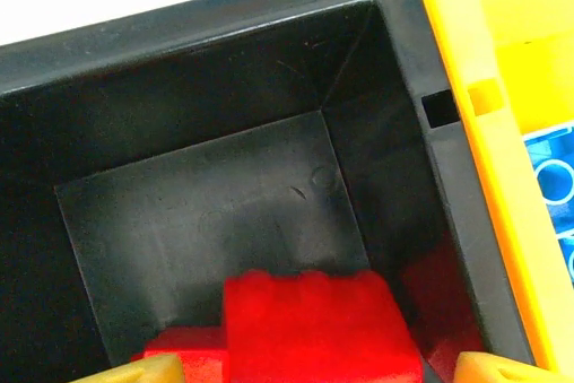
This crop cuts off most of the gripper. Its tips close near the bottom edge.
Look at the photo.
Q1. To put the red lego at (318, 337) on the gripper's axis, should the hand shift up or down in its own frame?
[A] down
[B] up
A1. A

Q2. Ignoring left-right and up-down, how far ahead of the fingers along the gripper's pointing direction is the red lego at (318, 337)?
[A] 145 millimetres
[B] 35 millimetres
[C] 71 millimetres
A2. B

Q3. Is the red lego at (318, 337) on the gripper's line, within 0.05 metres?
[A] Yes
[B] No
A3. A

